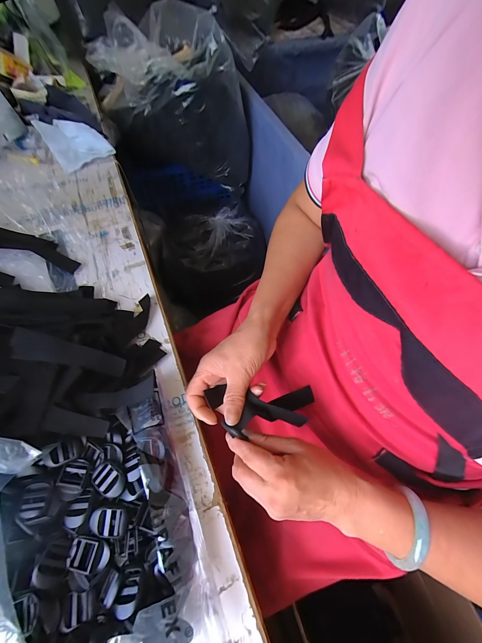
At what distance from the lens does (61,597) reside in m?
0.238

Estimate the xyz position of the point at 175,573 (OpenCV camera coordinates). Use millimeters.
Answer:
(-61, 239, 223)

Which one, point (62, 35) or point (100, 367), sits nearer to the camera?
point (100, 367)

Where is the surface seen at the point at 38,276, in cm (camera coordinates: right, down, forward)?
(-33.5, -7.2, 43.7)

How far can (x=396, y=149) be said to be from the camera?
0.200 meters

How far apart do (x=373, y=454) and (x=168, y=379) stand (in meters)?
0.280

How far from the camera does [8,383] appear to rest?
0.979 feet

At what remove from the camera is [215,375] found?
292 mm

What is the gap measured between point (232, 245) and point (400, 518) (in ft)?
2.748

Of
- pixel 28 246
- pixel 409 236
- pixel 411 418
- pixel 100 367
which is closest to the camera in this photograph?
pixel 409 236

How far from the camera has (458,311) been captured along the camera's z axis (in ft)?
0.556

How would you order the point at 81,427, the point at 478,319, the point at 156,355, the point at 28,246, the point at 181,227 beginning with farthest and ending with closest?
1. the point at 181,227
2. the point at 28,246
3. the point at 156,355
4. the point at 81,427
5. the point at 478,319

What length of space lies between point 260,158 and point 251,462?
3.050 ft

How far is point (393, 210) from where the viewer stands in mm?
204

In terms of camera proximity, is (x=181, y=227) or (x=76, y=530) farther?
(x=181, y=227)

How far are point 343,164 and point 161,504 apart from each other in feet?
1.238

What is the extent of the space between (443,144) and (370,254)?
78mm

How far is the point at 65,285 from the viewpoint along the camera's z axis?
44.1 cm

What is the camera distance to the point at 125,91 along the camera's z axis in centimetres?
67.5

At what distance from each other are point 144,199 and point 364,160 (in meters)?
0.812

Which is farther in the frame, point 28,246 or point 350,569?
point 28,246

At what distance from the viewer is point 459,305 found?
170mm

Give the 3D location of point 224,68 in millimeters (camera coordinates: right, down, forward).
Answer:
(-41, -634, 695)
